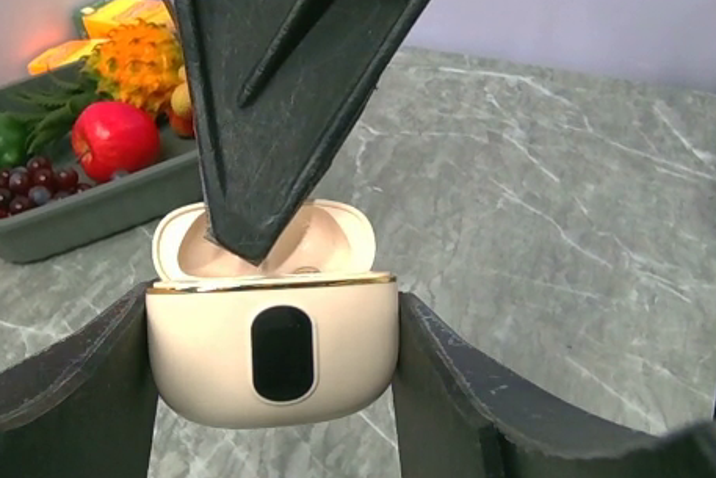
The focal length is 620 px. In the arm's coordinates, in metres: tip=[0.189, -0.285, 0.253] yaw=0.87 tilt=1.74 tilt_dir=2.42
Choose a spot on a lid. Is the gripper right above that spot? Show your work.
Lid: at (329, 239)
Going straight down, the gripper lands at: (283, 304)
Error right in the picture ~ 0.012 m
Error up in the picture ~ 0.009 m
Picture right, in the arm's axes = (cos(yaw), sin(yaw)) = (cos(0.87), sin(0.87)) = (0.645, 0.764)
Picture up, in the arm's axes = (-sin(yaw), cos(yaw)) = (-0.764, 0.645)
Move = error right * picture right + error up * picture up = 0.012 * (0.645, 0.764) + 0.009 * (-0.764, 0.645) = (0.001, 0.015) m
New position = tip + move = (0.189, -0.285) + (0.001, 0.015) = (0.190, -0.270) m
Distance to move = sqrt(0.001**2 + 0.015**2) = 0.015 m
Lined up (within 0.02 m)? 0.015 < 0.02, so yes
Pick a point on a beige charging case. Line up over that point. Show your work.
Beige charging case: at (284, 340)
Going straight down, the gripper lands at: (283, 304)
Error right in the picture ~ 0.003 m
Error up in the picture ~ -0.024 m
Picture right, in the arm's axes = (cos(yaw), sin(yaw)) = (cos(0.87), sin(0.87)) = (0.645, 0.764)
Picture up, in the arm's axes = (-sin(yaw), cos(yaw)) = (-0.764, 0.645)
Move = error right * picture right + error up * picture up = 0.003 * (0.645, 0.764) + (-0.024) * (-0.764, 0.645) = (0.020, -0.013) m
New position = tip + move = (0.189, -0.285) + (0.020, -0.013) = (0.209, -0.298) m
Distance to move = sqrt(0.020**2 + (-0.013)**2) = 0.024 m
Lined up before the move (within 0.02 m)? 0.024 >= 0.02, so no
